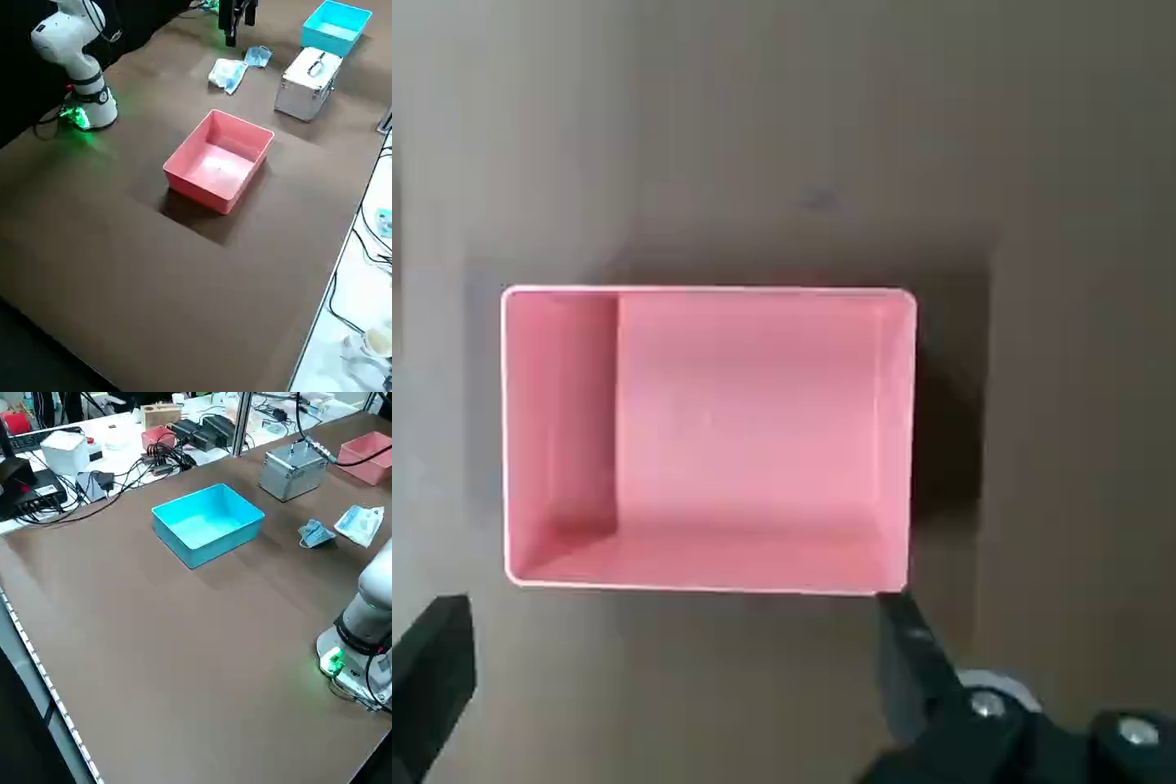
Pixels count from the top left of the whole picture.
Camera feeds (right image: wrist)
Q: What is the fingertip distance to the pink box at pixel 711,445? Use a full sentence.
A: From the end effector fingertips to the pink box at pixel 711,445 it is 408 mm.
